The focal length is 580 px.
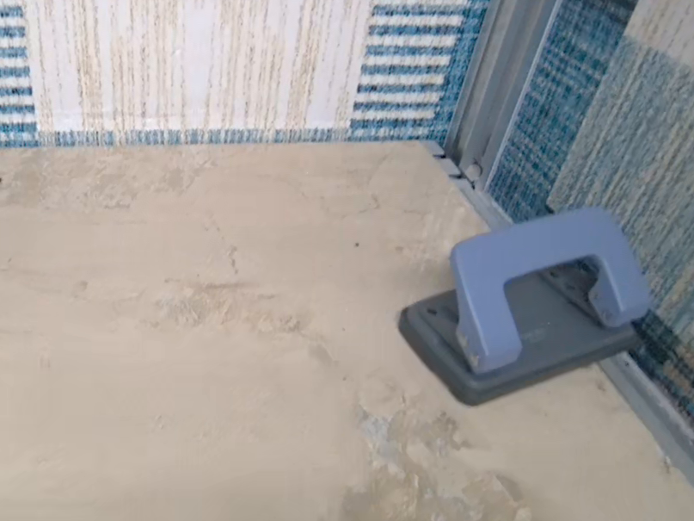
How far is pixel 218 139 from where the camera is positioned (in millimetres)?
500

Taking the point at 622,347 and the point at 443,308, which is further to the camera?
the point at 622,347

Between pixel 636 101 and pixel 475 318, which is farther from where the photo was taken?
pixel 636 101

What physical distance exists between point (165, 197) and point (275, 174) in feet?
0.28

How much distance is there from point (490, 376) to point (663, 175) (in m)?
0.16

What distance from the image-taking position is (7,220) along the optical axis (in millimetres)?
332

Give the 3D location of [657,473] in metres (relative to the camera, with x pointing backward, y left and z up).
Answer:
(-0.293, -0.123, -0.085)

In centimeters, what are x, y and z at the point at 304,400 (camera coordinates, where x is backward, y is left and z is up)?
(-27.5, 2.1, -6.1)

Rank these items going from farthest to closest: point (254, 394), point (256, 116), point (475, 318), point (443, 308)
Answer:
point (256, 116) > point (443, 308) > point (475, 318) > point (254, 394)

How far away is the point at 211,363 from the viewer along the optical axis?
10.99 inches

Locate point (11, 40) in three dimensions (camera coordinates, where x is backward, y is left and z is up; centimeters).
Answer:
(-39.3, 24.9, 15.7)

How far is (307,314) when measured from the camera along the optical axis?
0.32 meters

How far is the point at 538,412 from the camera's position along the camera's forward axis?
0.30m

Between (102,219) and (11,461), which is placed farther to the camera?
(102,219)

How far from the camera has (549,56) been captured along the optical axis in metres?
0.46

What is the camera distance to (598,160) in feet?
1.39

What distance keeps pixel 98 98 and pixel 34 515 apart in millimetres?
339

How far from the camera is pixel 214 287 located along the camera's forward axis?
1.069 ft

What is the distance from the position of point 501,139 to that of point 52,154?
13.52 inches

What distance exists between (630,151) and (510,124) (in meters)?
0.11

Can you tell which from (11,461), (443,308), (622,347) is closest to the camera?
(11,461)

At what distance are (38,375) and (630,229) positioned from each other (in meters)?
0.34

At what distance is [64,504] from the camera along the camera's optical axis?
0.663 ft
